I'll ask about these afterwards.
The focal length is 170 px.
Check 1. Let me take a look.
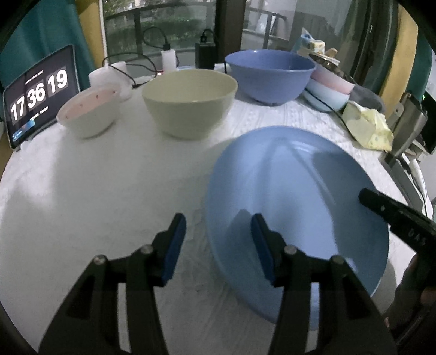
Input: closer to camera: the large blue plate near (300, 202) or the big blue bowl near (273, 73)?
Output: large blue plate
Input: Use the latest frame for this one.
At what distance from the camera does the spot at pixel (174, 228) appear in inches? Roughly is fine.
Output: 4
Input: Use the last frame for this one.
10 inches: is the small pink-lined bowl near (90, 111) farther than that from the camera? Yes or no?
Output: No.
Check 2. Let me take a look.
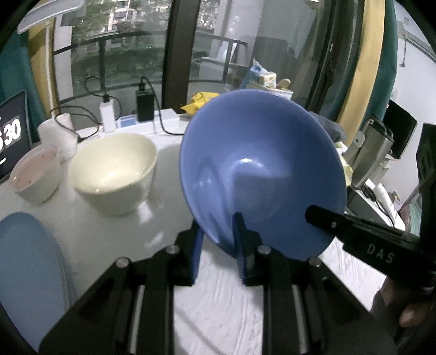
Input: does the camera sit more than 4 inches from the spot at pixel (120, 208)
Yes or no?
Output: Yes.
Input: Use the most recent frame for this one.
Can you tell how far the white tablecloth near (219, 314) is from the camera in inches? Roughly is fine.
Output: 5
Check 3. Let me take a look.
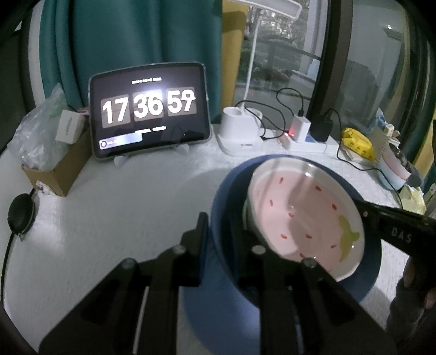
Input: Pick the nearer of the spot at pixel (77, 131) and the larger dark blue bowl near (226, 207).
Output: larger dark blue bowl near (226, 207)
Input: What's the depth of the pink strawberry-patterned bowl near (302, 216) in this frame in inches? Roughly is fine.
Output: 6
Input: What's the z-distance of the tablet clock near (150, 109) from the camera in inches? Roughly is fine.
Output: 11
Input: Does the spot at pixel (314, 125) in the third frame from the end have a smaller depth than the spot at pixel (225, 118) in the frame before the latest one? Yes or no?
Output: No.
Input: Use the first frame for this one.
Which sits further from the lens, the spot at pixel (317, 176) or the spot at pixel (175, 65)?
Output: spot at pixel (175, 65)
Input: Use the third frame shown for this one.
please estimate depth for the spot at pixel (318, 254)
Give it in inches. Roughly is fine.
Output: 5
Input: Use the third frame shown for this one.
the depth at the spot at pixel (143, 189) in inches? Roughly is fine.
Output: 10
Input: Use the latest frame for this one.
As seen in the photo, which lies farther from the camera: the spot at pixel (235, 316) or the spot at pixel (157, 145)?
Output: spot at pixel (157, 145)
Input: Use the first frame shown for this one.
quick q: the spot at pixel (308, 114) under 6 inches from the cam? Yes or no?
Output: No.
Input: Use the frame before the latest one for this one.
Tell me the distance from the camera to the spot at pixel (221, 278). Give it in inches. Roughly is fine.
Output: 6
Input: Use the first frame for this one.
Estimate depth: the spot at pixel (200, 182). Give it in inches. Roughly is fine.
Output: 7
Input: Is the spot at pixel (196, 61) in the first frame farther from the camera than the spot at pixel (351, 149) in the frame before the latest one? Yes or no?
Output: Yes.
